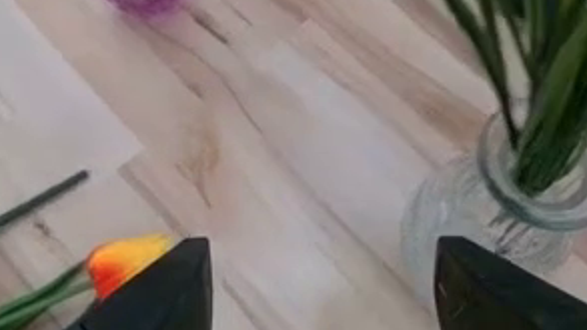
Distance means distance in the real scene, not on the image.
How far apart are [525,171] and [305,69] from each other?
0.194 meters

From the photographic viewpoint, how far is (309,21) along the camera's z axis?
408mm

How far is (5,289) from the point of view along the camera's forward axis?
0.341 m

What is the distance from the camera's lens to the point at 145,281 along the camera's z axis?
8.6cm

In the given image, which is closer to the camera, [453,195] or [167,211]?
[453,195]

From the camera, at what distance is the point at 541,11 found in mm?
188

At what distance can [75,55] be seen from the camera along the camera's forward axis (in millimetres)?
398

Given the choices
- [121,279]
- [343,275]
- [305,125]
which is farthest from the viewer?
[305,125]

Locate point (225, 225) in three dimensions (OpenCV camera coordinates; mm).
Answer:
(-38, 33, 356)

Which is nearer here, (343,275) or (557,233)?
(557,233)

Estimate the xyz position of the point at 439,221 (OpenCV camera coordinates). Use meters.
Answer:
(0.064, 0.025, 0.289)

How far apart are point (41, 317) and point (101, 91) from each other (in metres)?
0.137

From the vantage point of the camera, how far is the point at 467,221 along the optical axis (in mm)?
266

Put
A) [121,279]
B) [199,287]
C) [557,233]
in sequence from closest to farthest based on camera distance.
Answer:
[199,287] < [557,233] < [121,279]

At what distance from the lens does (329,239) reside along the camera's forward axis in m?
0.353

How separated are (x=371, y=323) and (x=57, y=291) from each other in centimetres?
16.5

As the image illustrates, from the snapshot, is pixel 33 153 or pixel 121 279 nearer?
pixel 121 279

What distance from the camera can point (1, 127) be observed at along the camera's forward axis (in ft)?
1.242

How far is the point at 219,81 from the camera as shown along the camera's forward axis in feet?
1.284

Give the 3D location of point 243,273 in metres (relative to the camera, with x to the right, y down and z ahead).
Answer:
(-0.027, 0.057, 0.345)

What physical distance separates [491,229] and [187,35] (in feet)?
0.768

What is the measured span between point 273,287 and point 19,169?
6.40 inches

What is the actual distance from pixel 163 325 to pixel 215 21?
1.161 feet
